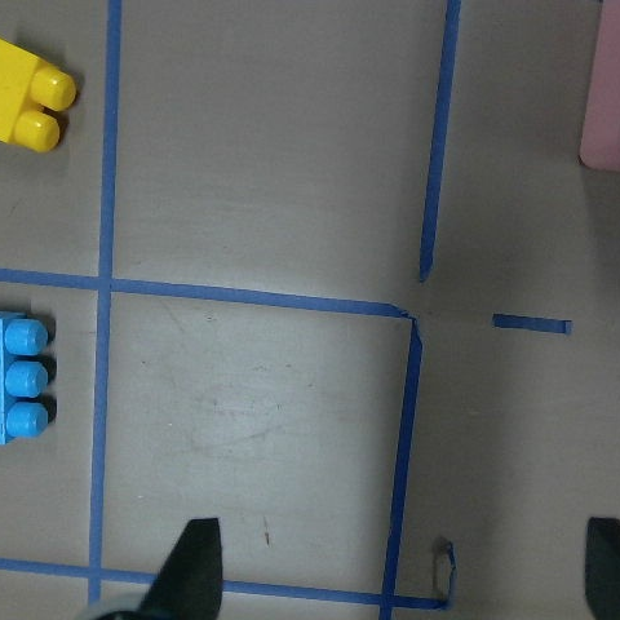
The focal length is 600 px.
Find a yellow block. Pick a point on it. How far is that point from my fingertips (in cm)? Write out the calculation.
Where the fingertips would meet: pixel (407, 527), depth ≈ 16.0 cm
Yellow block: pixel (14, 84), depth ≈ 40.5 cm
Ahead = object depth − fingertip depth = 40.5 − 16.0 = 24.5 cm
Right of the fingertips ≈ -24.7 cm
Down from the fingertips ≈ -21.2 cm
Total distance = √(ahead² + right² + down²) = √(24.5² + (-24.7)² + (-21.2)²) = 40.7 cm
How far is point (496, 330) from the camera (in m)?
0.458
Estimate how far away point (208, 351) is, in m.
0.462
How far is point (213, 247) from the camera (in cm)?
45.0
